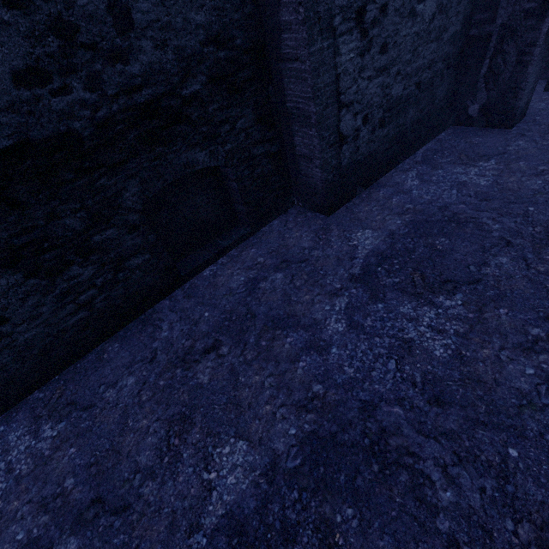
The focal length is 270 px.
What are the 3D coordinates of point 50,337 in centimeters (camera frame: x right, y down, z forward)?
(-276, 78, 338)

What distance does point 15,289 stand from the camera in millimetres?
2945

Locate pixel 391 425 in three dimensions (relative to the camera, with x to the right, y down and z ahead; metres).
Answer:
(1.01, 1.30, 2.36)

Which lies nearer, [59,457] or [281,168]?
[59,457]

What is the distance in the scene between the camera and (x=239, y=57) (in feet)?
11.4

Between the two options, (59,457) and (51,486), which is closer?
(51,486)

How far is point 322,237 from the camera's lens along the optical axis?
4.41m

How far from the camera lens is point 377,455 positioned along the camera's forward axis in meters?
2.23

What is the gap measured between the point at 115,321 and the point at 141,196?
178 centimetres

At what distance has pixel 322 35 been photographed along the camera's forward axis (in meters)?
3.24

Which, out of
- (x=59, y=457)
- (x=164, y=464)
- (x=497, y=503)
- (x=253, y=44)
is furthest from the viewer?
(x=253, y=44)

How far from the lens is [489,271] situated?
3.23 meters

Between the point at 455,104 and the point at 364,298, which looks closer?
the point at 364,298

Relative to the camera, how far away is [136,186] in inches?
130

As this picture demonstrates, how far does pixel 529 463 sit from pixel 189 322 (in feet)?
11.7

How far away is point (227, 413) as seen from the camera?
276 centimetres

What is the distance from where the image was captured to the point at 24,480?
2756 millimetres

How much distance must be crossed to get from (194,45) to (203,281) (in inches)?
117

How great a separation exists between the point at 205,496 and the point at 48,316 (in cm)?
269

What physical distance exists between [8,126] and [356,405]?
157 inches

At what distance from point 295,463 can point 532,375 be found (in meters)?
2.19

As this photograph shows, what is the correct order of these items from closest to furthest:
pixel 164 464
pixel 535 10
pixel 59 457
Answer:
pixel 164 464, pixel 59 457, pixel 535 10

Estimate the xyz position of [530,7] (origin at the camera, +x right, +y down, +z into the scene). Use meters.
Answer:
(4.10, -4.27, 4.39)
